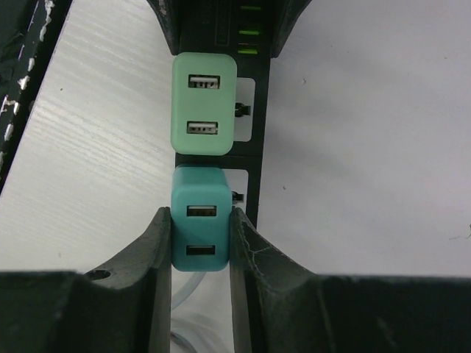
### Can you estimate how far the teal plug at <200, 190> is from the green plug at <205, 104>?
Approximately 34 millimetres.

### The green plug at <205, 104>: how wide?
About 25 millimetres.

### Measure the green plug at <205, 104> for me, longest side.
My estimate is 40 millimetres.

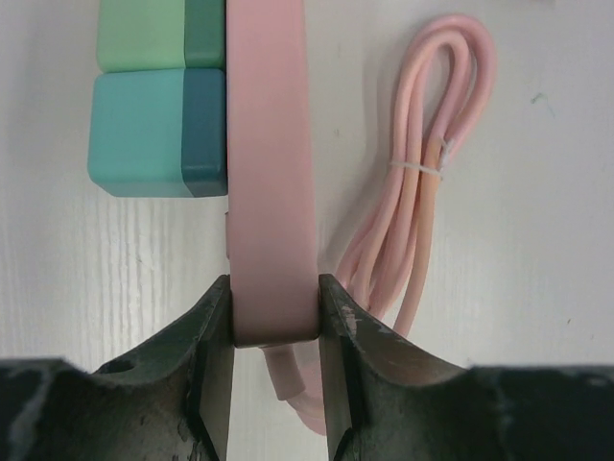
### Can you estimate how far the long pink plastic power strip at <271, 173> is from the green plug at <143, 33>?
Approximately 68 millimetres.

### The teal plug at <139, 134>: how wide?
About 45 millimetres.

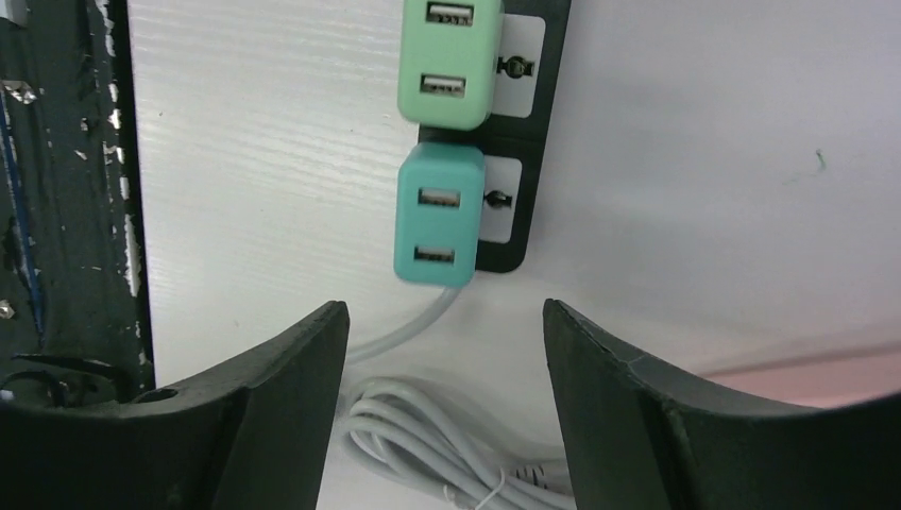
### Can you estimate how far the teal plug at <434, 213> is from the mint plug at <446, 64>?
Approximately 41 millimetres.

